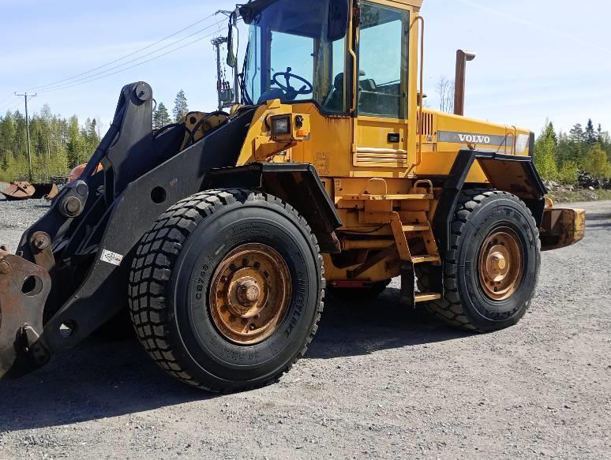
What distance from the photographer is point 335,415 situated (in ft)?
13.7

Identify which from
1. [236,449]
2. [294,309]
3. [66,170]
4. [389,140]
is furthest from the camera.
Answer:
[66,170]

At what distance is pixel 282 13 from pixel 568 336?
4.07 meters

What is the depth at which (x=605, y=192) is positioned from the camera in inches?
1619

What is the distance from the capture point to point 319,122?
553 centimetres

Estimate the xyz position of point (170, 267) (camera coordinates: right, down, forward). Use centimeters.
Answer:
(-87, 24, 413)

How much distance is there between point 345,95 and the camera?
220 inches

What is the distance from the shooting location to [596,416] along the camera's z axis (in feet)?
13.8

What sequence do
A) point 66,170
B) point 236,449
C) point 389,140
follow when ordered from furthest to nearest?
point 66,170
point 389,140
point 236,449

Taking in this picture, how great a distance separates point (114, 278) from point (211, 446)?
4.50ft

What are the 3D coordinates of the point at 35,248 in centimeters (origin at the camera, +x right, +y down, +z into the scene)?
(-184, 12, 432)

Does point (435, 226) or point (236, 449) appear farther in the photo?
point (435, 226)

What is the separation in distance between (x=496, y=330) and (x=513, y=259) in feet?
2.63

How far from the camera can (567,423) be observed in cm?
409

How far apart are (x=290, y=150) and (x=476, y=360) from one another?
236 centimetres

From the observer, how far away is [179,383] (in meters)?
4.62

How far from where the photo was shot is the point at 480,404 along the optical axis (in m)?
4.41

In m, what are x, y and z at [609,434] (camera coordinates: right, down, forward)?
(1.80, 1.21, 3.93)

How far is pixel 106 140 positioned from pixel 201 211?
1287mm

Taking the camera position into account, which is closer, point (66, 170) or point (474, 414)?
point (474, 414)

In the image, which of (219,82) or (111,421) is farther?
(219,82)

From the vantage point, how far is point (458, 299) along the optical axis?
6.21m

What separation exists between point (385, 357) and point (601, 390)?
5.44ft
